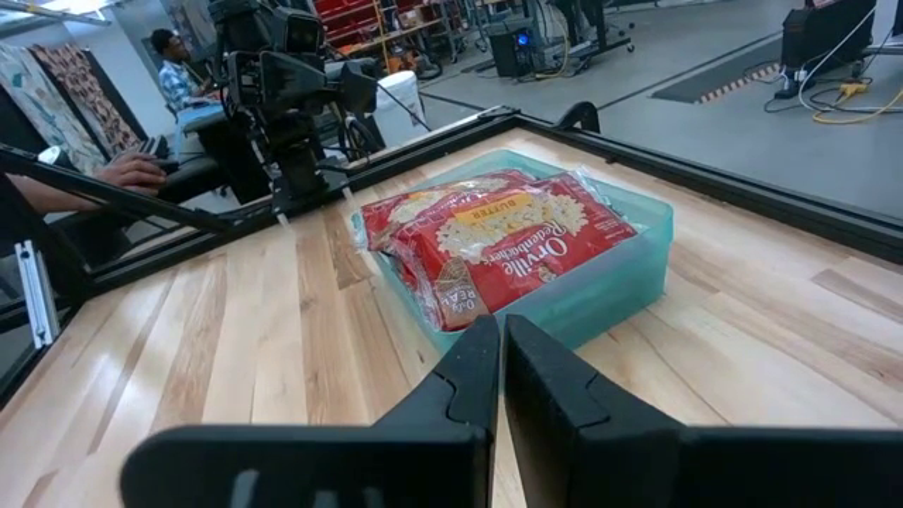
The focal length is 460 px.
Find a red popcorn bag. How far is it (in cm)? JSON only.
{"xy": [484, 247], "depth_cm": 31.9}
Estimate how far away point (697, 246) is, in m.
0.375
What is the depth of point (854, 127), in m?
2.530
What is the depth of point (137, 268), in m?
0.695
